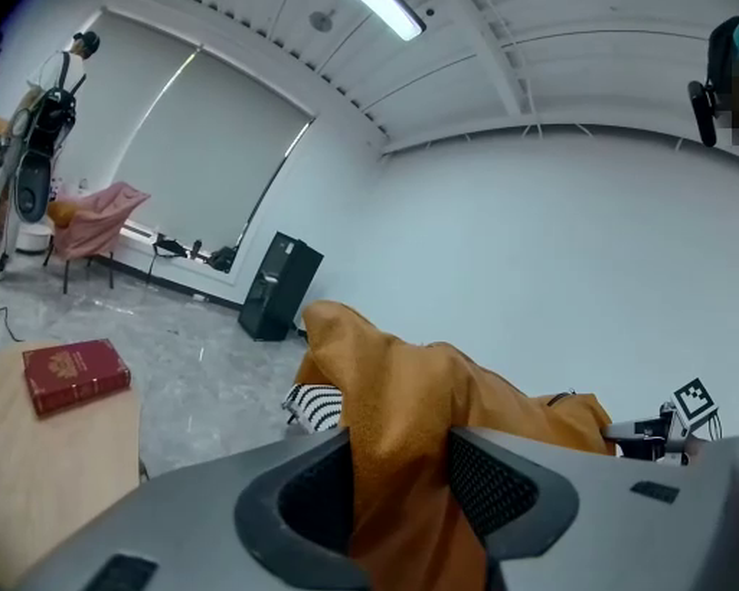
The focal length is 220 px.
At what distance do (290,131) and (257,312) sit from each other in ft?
7.18

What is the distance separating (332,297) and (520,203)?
6.855ft

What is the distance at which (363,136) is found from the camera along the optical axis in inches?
105.70

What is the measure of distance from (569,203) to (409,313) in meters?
1.32

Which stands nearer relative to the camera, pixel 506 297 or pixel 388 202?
pixel 506 297

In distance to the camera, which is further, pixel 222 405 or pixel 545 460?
pixel 222 405

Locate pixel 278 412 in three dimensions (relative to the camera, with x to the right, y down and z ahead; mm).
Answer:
(-601, 729, 1255)

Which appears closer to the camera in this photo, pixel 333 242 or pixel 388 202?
pixel 388 202

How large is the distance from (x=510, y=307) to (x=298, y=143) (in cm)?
284.6

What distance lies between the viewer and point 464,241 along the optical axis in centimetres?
147.3

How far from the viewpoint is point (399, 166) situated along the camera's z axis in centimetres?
259.9

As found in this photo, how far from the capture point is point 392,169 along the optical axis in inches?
106.12

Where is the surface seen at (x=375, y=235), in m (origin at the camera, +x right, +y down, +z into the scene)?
(0.055, -0.654, 2.377)

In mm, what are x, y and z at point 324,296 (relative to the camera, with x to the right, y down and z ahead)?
(-562, 6, 2772)

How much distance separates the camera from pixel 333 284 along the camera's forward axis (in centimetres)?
268.4

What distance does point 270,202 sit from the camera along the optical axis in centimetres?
245.5

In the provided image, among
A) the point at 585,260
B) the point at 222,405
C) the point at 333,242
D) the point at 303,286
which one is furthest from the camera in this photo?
the point at 333,242

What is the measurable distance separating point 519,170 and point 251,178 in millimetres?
2744

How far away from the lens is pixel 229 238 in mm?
2465

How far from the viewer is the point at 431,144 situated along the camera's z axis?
228.5cm

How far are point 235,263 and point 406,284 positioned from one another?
2.03 meters

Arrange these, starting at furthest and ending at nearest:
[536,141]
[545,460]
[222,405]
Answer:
1. [536,141]
2. [222,405]
3. [545,460]

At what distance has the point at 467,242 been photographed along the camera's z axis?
1446 mm
